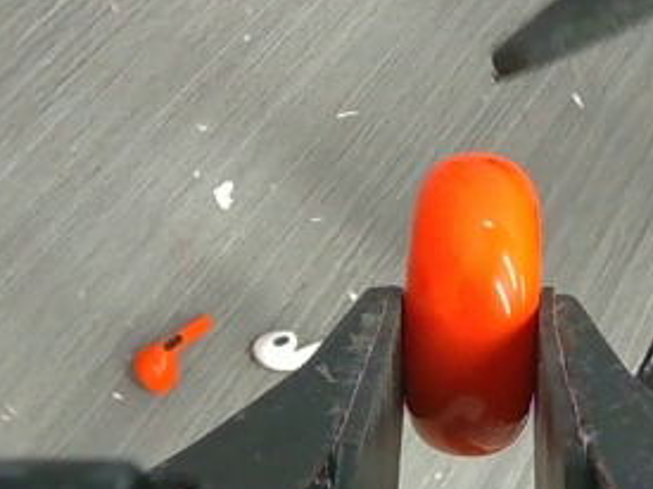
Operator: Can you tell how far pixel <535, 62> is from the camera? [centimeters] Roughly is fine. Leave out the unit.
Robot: 16
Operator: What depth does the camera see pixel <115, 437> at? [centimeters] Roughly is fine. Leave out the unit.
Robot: 33
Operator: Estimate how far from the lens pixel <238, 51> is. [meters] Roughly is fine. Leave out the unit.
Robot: 0.38
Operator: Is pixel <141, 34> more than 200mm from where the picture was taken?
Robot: Yes
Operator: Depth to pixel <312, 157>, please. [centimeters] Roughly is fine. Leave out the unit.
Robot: 38
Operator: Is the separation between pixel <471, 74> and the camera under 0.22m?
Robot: No
